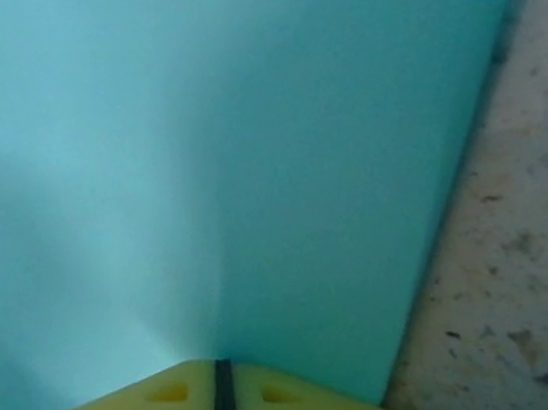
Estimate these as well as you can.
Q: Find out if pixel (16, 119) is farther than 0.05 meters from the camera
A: yes
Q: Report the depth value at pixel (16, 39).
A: 0.095 meters
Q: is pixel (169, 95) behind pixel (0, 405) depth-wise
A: no
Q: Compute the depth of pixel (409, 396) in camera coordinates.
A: 0.078 meters
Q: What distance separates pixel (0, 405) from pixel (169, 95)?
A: 0.106 meters
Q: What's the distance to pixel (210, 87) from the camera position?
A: 0.076 meters
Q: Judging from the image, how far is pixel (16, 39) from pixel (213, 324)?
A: 0.054 meters
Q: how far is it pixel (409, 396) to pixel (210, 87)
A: 0.044 meters
